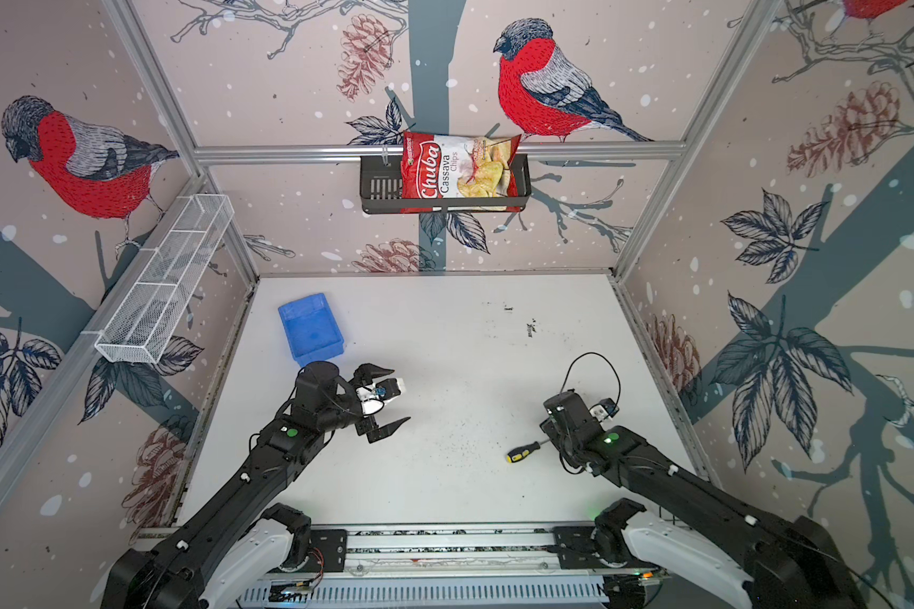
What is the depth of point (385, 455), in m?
0.87
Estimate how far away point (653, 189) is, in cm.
104.5
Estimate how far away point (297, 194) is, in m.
1.06
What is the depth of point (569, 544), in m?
0.75
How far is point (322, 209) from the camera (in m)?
1.09
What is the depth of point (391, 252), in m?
1.22
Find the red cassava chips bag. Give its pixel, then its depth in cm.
(433, 165), 88.9 cm
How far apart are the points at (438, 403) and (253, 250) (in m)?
0.74
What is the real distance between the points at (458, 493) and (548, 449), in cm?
23.3
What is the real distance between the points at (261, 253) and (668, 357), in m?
1.23
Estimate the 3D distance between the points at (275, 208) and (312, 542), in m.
0.84
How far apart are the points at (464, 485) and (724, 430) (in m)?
0.59
